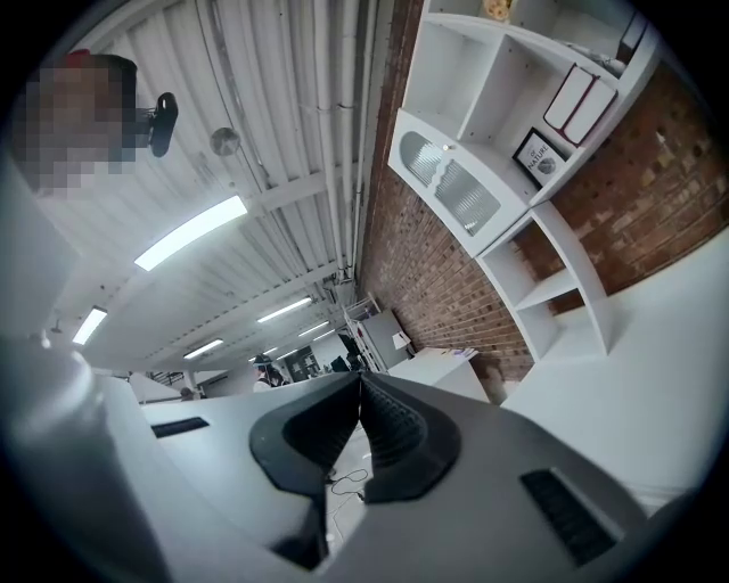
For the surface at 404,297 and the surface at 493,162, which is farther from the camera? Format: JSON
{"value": "surface at 404,297"}

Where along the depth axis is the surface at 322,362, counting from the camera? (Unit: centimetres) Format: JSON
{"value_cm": 485}

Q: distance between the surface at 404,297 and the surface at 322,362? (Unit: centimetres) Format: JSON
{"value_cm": 382}

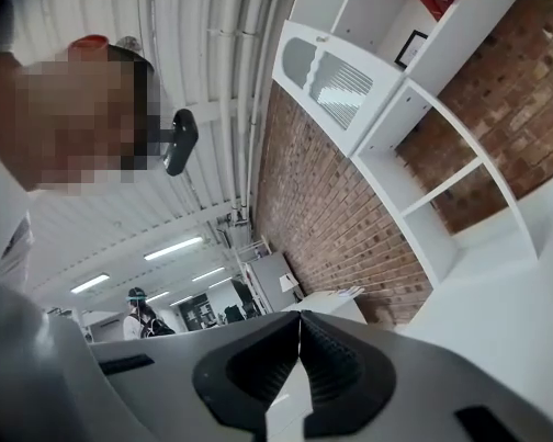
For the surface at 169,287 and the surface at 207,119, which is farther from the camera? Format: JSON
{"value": "surface at 169,287"}

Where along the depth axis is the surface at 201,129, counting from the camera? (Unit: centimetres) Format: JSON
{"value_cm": 184}

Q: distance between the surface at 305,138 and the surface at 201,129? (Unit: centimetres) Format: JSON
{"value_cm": 139}

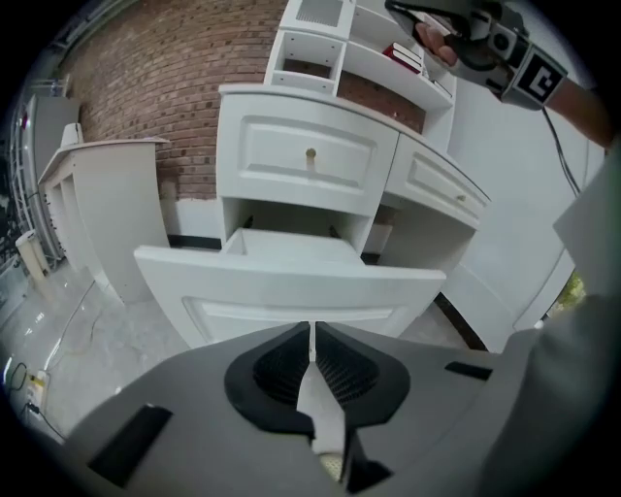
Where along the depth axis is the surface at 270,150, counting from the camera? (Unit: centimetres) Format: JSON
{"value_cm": 26}

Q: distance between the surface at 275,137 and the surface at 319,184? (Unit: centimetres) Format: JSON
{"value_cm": 13}

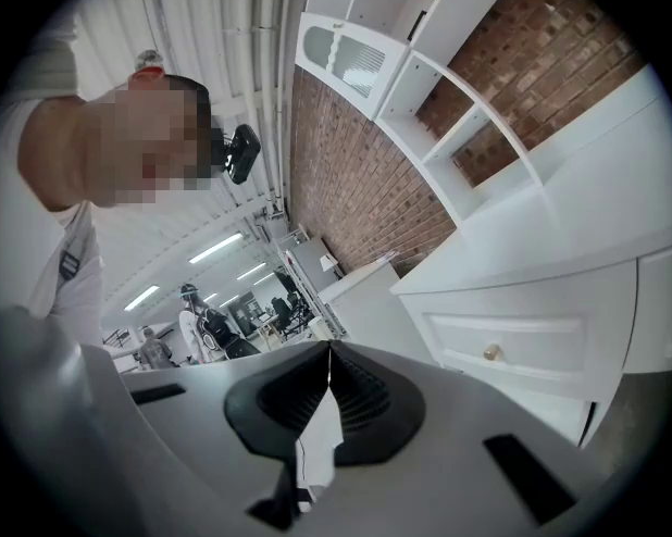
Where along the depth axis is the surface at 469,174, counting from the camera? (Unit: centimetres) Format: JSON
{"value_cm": 55}

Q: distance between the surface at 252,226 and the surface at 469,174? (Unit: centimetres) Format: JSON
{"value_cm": 404}

